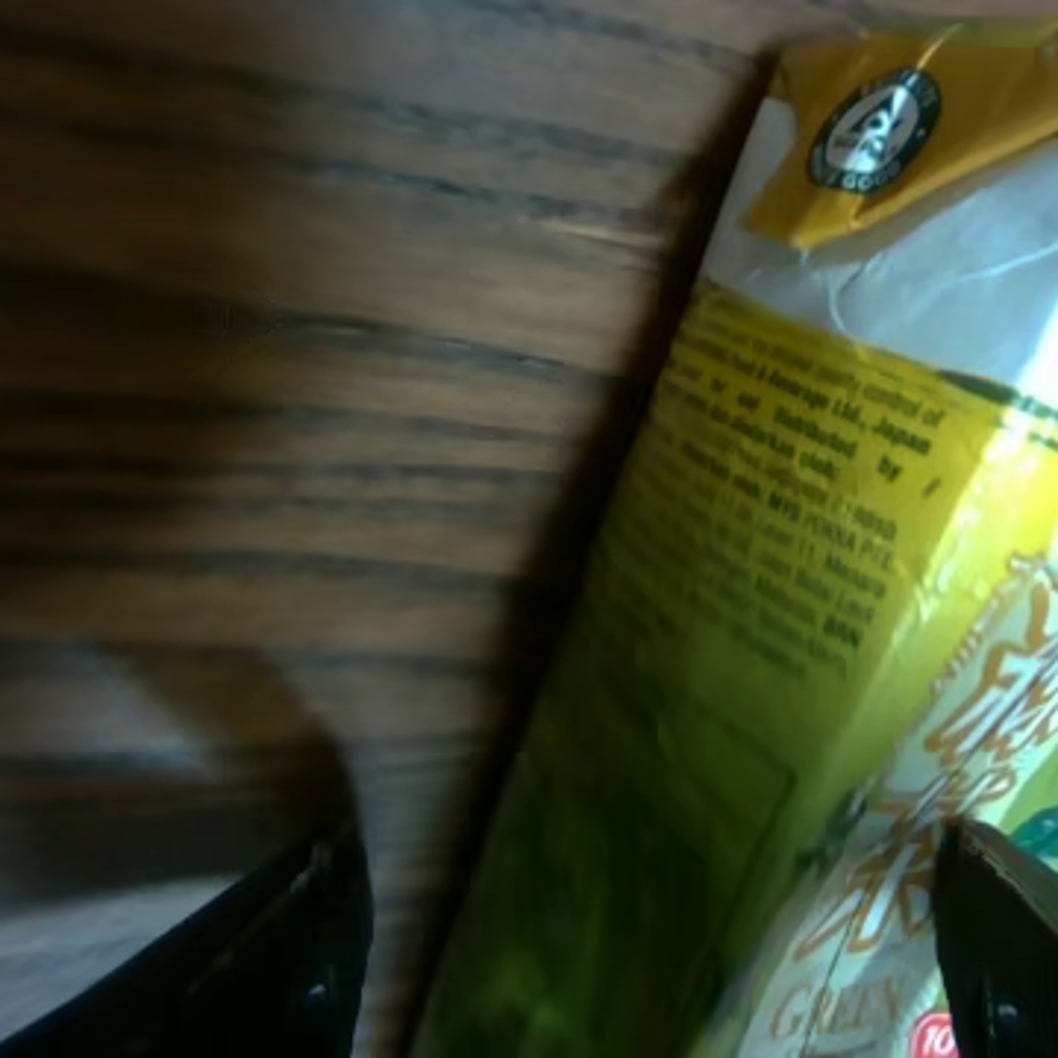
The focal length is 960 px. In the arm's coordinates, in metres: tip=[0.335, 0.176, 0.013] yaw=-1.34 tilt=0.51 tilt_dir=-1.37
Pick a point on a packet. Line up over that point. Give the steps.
Packet: pixel (1041, 348)
Going straight down, the gripper lands at: (647, 874)
Gap right in the picture ≈ 0.020 m
Gap up in the picture ≈ 0.055 m
Picture right, in the arm's axes = (cos(yaw), sin(yaw)) = (cos(-1.34), sin(-1.34)) = (0.229, -0.973)
Picture up, in the arm's axes = (-sin(yaw), cos(yaw)) = (0.973, 0.229)
Move = gap right × picture right + gap up × picture up = 0.020 × (0.229, -0.973) + 0.055 × (0.973, 0.229) = (0.058, -0.007) m
New position = tip + move = (0.335, 0.176) + (0.058, -0.007) = (0.393, 0.169) m
Length of the move = √(0.058² + (-0.007)²) = 0.058 m
Lined up already (within 0.02 m)? 0.058 ≥ 0.02, so no
